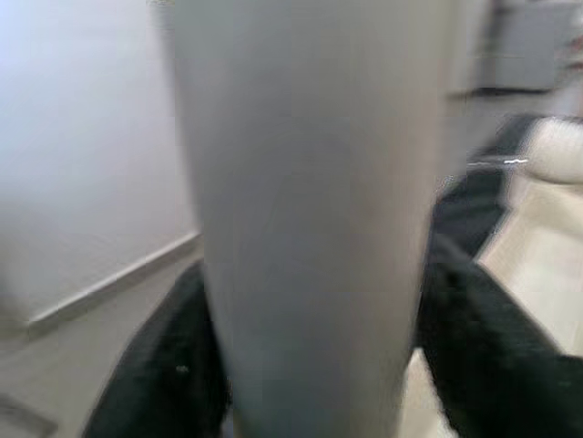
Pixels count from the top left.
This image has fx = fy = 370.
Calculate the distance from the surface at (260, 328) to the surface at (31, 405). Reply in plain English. Around 1130 millimeters.
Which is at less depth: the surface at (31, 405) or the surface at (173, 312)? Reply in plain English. Looks like the surface at (173, 312).
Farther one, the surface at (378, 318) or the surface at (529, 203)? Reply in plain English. The surface at (529, 203) sits farther back.
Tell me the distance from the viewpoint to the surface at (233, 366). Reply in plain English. 67 millimeters from the camera.
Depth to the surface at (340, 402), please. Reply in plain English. That's 66 millimeters.
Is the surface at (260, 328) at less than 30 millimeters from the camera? no
